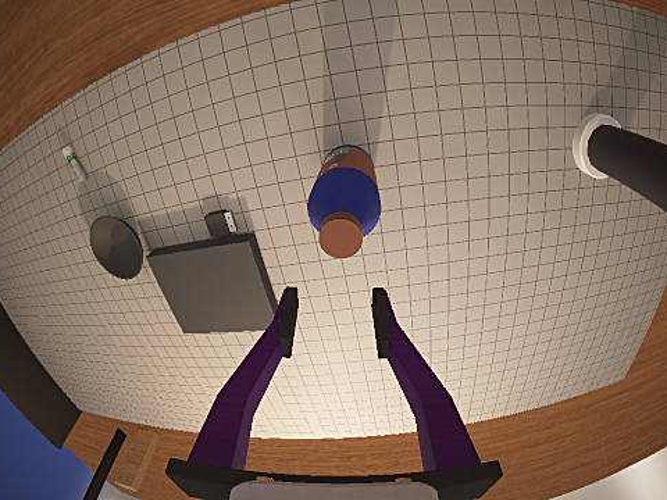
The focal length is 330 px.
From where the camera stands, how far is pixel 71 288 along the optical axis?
529 mm

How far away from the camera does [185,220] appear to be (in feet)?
1.435

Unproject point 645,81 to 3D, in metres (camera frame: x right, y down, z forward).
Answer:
(0.450, -0.246, 0.275)

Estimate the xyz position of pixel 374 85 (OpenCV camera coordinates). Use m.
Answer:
(0.046, -0.187, 0.339)

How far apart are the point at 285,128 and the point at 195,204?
16.6cm

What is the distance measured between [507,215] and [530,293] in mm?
151

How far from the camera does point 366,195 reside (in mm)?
252

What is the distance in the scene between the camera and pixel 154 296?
512 millimetres

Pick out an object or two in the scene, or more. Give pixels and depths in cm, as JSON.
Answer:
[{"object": "bottle", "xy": [345, 199], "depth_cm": 24.1}, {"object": "plug", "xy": [220, 222], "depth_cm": 42.1}, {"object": "box", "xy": [216, 285], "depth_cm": 45.3}, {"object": "battery", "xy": [75, 164], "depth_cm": 38.7}, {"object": "bowl", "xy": [117, 247], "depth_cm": 46.6}]

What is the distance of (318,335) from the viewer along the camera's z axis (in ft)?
1.707

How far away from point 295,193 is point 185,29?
0.908 metres

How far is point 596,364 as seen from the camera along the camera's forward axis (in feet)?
1.760

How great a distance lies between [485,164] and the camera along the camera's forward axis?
0.371 m

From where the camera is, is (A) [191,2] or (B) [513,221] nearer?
(B) [513,221]

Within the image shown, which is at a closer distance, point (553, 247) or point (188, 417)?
point (553, 247)

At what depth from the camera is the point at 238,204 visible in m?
0.421

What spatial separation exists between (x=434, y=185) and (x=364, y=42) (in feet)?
0.630

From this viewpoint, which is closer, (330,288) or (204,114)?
(204,114)
